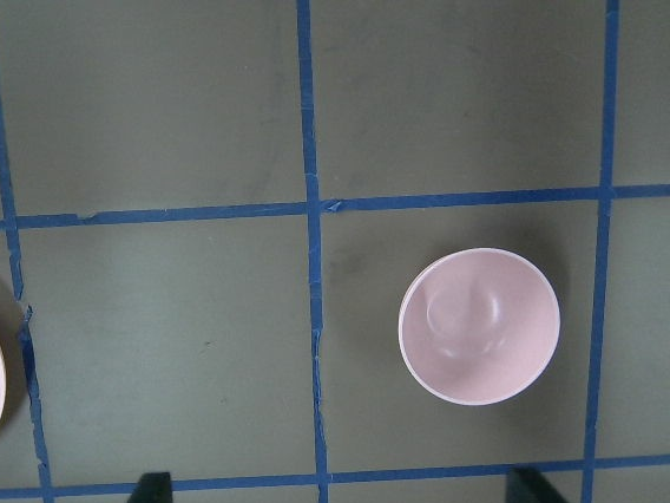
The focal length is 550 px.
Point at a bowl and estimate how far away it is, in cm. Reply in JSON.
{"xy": [479, 312], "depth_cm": 45.2}
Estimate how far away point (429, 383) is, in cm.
41.4
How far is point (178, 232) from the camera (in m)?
0.440
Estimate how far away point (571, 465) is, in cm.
48.5
